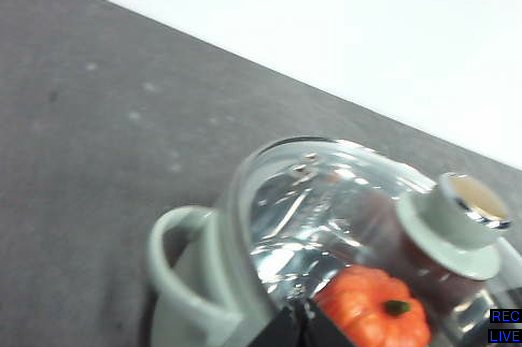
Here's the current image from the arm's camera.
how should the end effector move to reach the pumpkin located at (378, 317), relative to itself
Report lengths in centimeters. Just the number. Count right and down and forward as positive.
[4.9, 9.5, 15.0]

